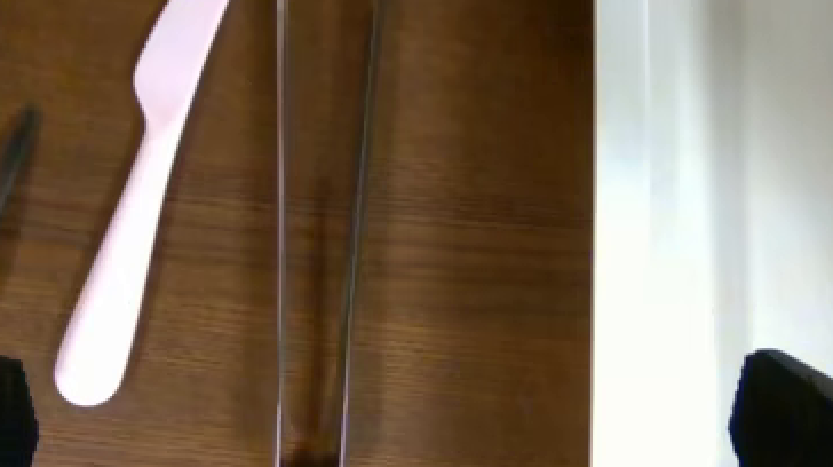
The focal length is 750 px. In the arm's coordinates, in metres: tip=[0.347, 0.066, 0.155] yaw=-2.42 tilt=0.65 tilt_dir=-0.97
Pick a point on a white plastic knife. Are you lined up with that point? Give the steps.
White plastic knife: pixel (175, 51)
Going straight down, the gripper lands at: (339, 319)
Offset right in the image ≈ -0.060 m
Offset up in the image ≈ 0.092 m
Image right, in the arm's axes = (cos(yaw), sin(yaw)) = (cos(-2.42), sin(-2.42)) = (-0.751, -0.661)
Image up, in the arm's axes = (-sin(yaw), cos(yaw)) = (0.661, -0.751)
Move = offset right · image right + offset up · image up = -0.060 · (-0.751, -0.661) + 0.092 · (0.661, -0.751) = (0.106, -0.029) m
Goal = tip + move = (0.347, 0.066) + (0.106, -0.029) = (0.453, 0.037) m
Distance to move = √(0.106² + (-0.029)²) = 0.110 m
Lined up (within 0.02 m)? 0.110 ≥ 0.02, so no
